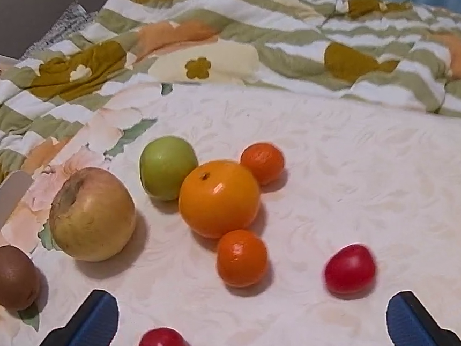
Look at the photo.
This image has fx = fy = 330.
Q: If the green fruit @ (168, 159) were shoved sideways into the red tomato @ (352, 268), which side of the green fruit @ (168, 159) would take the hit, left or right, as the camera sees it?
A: right
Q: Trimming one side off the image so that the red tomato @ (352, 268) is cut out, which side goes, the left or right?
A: right
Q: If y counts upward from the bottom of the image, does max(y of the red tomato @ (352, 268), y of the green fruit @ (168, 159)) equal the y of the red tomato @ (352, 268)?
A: no
